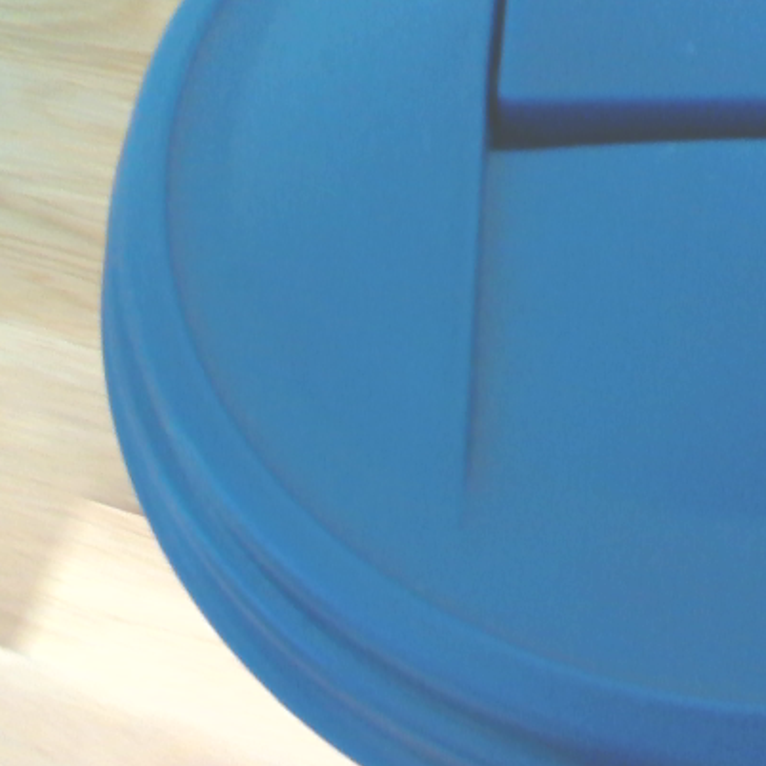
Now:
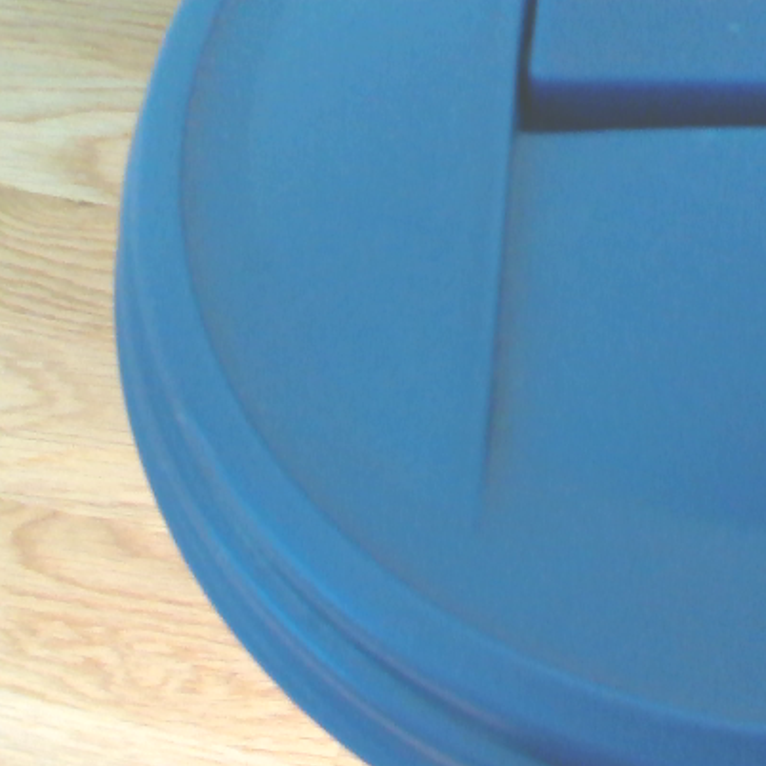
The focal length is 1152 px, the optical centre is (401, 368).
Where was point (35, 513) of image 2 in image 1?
out of view
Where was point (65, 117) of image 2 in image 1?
out of view
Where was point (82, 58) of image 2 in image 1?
out of view
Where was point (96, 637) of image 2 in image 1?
out of view
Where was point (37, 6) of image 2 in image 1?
out of view
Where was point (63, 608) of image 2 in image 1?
out of view
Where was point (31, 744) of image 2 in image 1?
out of view
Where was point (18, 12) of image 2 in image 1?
out of view
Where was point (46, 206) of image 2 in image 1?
out of view
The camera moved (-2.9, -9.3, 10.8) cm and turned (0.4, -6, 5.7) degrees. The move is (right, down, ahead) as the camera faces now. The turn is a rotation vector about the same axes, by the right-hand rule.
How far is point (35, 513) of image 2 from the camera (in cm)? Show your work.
Match in image 1: out of view, so can't triangulate
Estimated depth ≈ 32.6 cm
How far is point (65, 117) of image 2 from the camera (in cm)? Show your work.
Match in image 1: out of view, so can't triangulate
Estimated depth ≈ 38.7 cm
